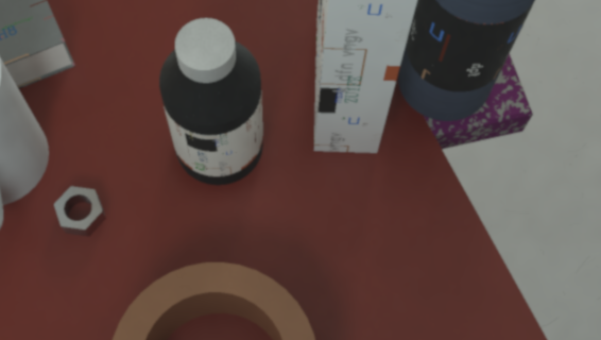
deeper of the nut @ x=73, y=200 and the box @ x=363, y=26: the nut
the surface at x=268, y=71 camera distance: 57.7 cm
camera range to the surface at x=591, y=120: 125.9 cm
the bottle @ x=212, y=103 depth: 45.8 cm
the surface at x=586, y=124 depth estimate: 125.7 cm
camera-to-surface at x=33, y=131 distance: 51.6 cm
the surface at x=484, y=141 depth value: 124.3 cm
